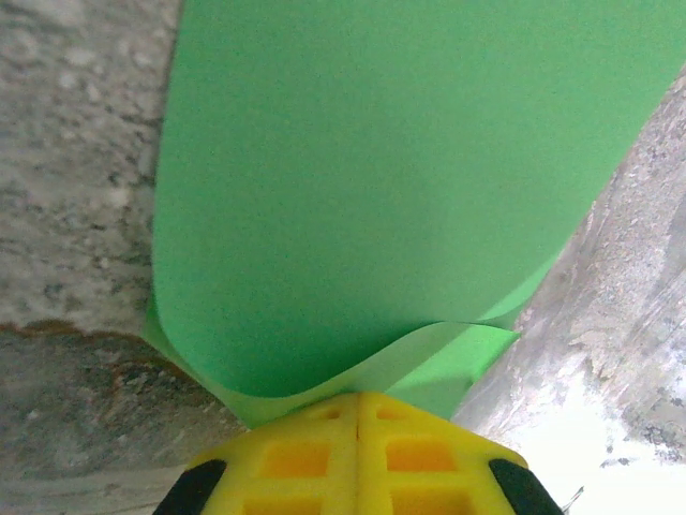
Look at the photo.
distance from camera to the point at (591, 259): 0.130 metres.
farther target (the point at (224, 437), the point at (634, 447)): The point at (634, 447).
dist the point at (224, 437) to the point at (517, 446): 0.187 metres.
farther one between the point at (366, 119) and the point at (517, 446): The point at (517, 446).
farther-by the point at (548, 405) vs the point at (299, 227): 0.142 metres.
